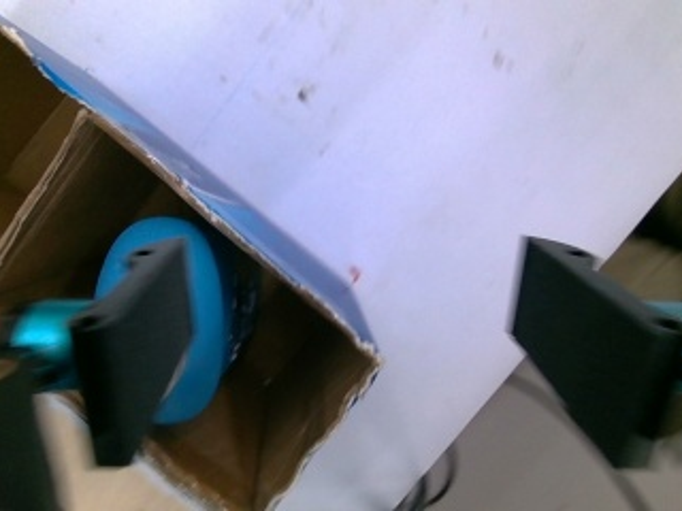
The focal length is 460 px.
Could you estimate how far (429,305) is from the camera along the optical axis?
0.360 m

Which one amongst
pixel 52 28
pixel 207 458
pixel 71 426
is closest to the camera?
pixel 207 458

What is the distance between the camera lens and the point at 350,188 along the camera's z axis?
34.4 cm

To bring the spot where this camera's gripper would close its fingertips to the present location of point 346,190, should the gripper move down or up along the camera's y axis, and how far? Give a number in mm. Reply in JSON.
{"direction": "up", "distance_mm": 56}

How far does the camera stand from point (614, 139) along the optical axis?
0.355 m

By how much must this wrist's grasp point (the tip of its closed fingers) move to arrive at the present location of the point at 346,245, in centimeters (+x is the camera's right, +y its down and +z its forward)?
(0.1, -1.5, 23.5)

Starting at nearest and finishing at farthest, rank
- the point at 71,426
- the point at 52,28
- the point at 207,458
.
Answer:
the point at 207,458 → the point at 52,28 → the point at 71,426

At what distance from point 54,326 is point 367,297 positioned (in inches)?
11.49

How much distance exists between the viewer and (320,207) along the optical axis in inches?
13.55

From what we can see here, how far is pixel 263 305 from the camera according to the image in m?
0.346

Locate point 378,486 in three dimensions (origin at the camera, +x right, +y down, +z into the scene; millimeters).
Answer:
(30, 187, 375)

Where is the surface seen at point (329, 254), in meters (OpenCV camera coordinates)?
(-0.009, -0.001, 0.349)

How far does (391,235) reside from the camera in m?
0.351

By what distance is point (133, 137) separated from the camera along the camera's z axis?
0.180 metres

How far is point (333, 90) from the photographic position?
0.335 m

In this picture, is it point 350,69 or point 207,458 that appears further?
point 350,69

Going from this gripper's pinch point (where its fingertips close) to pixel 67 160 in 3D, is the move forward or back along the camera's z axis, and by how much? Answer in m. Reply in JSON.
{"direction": "forward", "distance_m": 0.061}

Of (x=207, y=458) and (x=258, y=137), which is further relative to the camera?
(x=258, y=137)

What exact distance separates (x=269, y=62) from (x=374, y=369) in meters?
0.242

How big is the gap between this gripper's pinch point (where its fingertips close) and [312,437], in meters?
0.113

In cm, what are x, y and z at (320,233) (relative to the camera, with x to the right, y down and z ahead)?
(-1.6, -1.7, 34.7)

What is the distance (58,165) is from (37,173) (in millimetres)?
188

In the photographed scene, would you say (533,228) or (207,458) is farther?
(533,228)

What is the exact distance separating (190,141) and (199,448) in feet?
0.702

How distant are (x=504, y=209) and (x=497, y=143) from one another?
0.161 ft

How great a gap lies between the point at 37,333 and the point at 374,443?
33.9 cm

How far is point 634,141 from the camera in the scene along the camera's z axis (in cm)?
35.6
